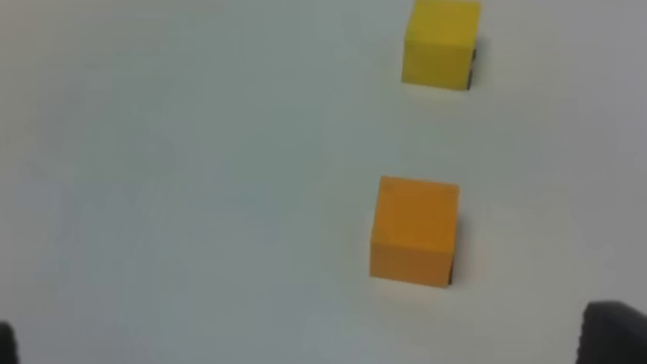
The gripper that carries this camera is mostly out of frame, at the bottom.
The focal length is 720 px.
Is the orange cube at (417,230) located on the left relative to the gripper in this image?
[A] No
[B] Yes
[A] No
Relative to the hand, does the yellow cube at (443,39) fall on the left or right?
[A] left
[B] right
[B] right
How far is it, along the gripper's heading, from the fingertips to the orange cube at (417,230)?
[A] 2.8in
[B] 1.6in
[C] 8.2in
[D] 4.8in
[C] 8.2in
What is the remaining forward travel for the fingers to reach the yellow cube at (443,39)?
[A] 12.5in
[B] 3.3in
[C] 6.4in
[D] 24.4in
[A] 12.5in
